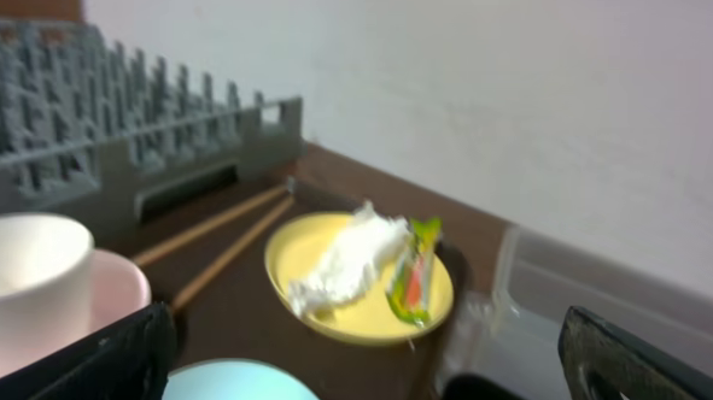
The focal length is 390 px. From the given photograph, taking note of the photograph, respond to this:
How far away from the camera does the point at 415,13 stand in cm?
57.3

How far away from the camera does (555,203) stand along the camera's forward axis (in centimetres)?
56.9

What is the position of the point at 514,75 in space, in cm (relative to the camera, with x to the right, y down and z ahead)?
(22.1, -17.4, 54.0)

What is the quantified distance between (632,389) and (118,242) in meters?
0.413

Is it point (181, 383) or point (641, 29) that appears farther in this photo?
point (641, 29)

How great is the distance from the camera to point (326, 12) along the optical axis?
633mm

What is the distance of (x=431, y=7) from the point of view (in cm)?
56.1

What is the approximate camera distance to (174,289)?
338mm

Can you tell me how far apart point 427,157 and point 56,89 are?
61.8cm

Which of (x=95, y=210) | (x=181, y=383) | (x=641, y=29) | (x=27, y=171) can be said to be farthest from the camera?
(x=641, y=29)

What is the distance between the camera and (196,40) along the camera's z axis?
76.7cm

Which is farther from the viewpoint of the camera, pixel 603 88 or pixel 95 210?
pixel 603 88

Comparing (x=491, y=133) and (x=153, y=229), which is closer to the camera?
(x=153, y=229)

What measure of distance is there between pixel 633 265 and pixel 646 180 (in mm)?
127

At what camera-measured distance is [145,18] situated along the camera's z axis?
808mm

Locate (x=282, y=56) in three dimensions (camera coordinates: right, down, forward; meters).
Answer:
(-0.130, -0.256, 0.693)

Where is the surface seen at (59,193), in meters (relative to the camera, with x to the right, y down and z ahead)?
(-0.247, -0.006, 0.326)

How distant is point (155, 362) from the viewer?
0.088 metres

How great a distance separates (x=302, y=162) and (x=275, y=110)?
0.097 m

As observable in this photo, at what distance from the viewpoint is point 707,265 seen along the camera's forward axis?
509 mm

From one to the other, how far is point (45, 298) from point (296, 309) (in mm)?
168

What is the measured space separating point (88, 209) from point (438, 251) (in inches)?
14.15

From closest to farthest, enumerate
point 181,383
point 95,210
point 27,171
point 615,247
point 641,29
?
point 181,383, point 27,171, point 95,210, point 641,29, point 615,247
